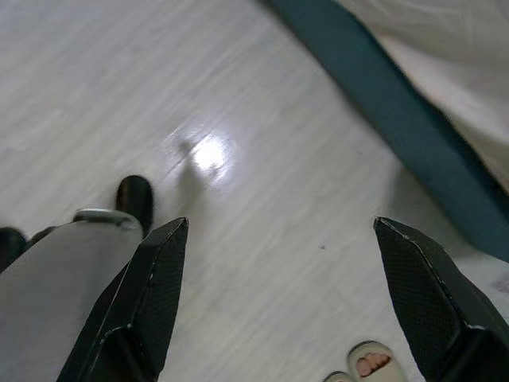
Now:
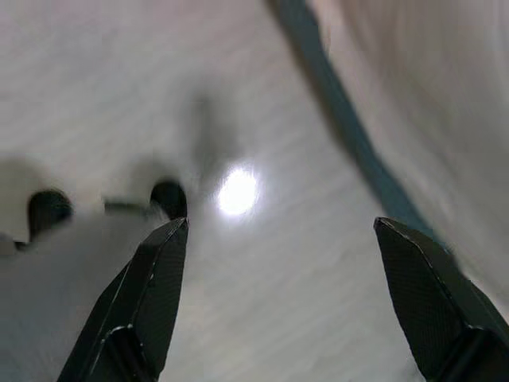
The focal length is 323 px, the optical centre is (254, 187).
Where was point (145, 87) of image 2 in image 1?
out of view
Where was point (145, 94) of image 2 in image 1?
out of view
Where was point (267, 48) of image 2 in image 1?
out of view
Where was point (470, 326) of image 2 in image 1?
on the gripper
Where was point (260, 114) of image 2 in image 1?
out of view
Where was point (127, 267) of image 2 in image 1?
on the gripper
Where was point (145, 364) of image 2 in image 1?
on the gripper
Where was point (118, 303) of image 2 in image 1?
on the gripper
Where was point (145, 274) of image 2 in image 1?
on the gripper
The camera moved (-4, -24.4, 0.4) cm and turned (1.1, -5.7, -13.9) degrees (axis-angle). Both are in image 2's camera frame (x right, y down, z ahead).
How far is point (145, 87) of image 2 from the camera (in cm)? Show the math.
Match in image 1: out of view, so can't triangulate
Depth ≈ 58.9 cm
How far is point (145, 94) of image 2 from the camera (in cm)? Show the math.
Match in image 1: out of view, so can't triangulate
Depth ≈ 59.0 cm
